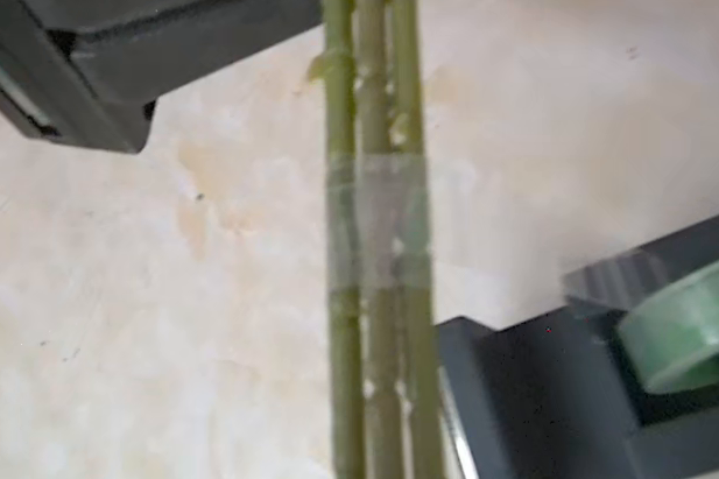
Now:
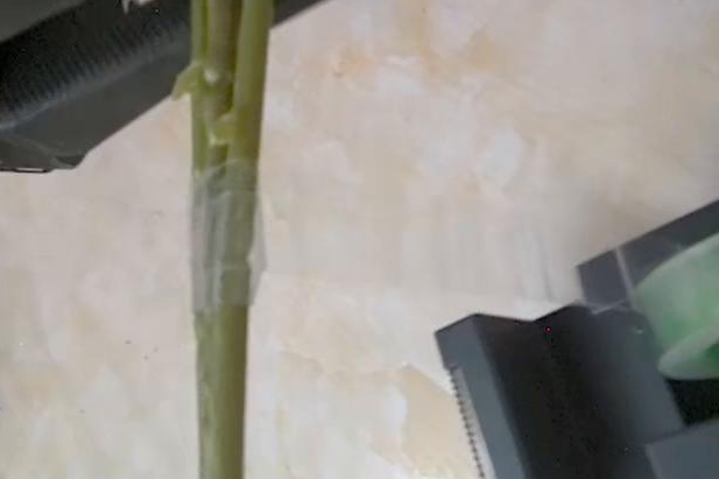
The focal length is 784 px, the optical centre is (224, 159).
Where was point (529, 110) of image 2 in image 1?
[486, 144]
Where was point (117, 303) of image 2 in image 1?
[33, 303]
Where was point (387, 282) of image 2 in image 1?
hidden
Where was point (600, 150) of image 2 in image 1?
[551, 186]
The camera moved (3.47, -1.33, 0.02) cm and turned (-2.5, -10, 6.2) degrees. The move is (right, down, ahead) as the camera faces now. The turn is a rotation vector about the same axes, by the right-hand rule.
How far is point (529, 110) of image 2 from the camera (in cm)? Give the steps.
Same point in image 1: (486, 144)
Lens distortion: small
Corrected for the turn = (486, 144) rotated by (2.5, 10, -6.2) degrees = (645, 69)
Disparity in x = 645 - 529 = 116 px
Pixels from centre = 645 - 224 = 421 px
Depth = (focal length * move right - pixels from centre * move ahead) / disparity = (784 * 3.47 - 421 * 0.02) / 116 = (2720.48 - 8.42) / 116 = 2712.06 / 116 = 23.4 cm
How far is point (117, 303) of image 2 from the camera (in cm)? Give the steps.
Same point in image 1: (33, 303)
Lens distortion: small, but non-square pixels can throw off triangulation
Depth ~ 38.7 cm
